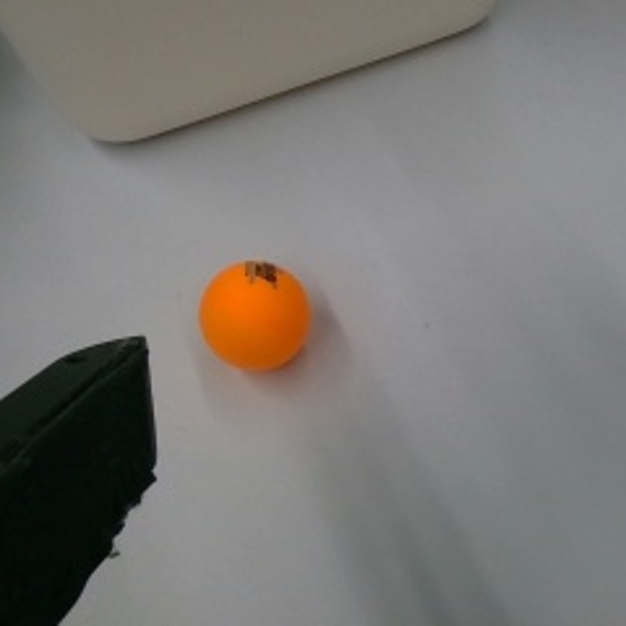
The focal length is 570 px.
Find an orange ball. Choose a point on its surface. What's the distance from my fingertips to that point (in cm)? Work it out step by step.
Where the fingertips would meet: pixel (416, 345), depth ≈ 11.2 cm
Orange ball: pixel (256, 306), depth ≈ 19.3 cm
Ahead = object depth − fingertip depth = 19.3 − 11.2 = 8.1 cm
Right of the fingertips ≈ -4.8 cm
Down from the fingertips ≈ -0.9 cm
Total distance = √(ahead² + right² + down²) = √(8.1² + (-4.8)² + (-0.9)²) = 9.5 cm
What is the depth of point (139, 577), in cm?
18.5
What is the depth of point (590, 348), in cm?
22.5
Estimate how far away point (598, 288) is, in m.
0.239
